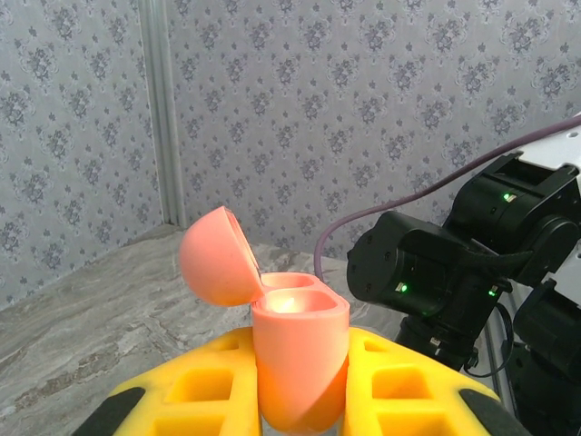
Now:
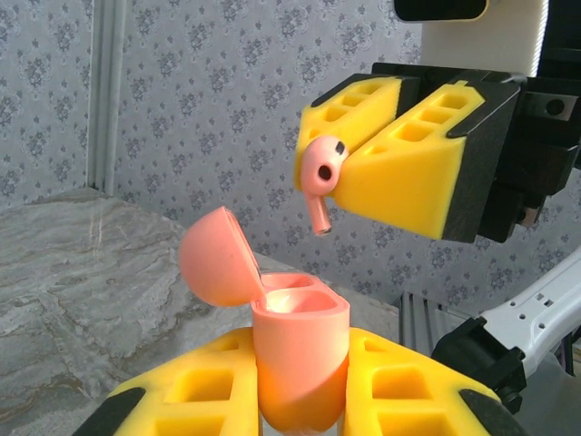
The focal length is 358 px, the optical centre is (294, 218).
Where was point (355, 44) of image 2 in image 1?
[380, 39]
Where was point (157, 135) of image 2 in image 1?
[215, 166]
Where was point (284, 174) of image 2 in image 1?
[336, 178]
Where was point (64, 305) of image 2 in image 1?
[164, 326]
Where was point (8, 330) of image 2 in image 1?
[126, 350]
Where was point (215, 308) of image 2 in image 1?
hidden
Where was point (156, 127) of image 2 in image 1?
[213, 159]
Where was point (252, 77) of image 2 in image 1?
[290, 94]
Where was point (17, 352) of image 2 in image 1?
[136, 368]
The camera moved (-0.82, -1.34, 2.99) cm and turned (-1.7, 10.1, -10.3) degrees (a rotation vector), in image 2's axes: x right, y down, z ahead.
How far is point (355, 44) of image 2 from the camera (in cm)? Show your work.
In image 1: (380, 39)
Lens distortion: small
Without the rotation = (380, 39) rotated by (1.7, -10.1, 10.3) degrees = (347, 44)
Parallax in x = 347 - 355 = -8 px, too small to triangulate
Depth ~ 61.8 cm
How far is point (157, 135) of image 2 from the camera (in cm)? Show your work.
In image 1: (215, 166)
Lens distortion: small
Without the rotation = (215, 166) rotated by (1.7, -10.1, 10.3) degrees = (158, 132)
Parallax in y = 132 - 135 = -3 px, too small to triangulate
Depth ~ 77.2 cm
